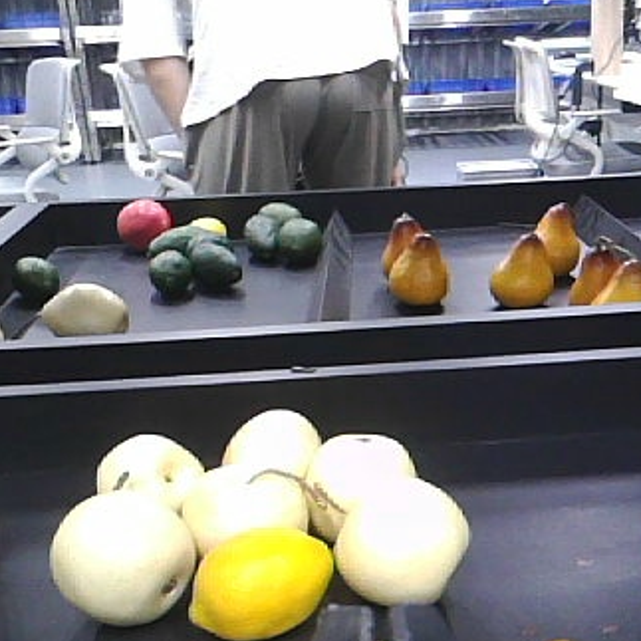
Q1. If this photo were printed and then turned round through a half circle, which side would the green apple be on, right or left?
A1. right

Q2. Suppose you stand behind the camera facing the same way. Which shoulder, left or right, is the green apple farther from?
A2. right

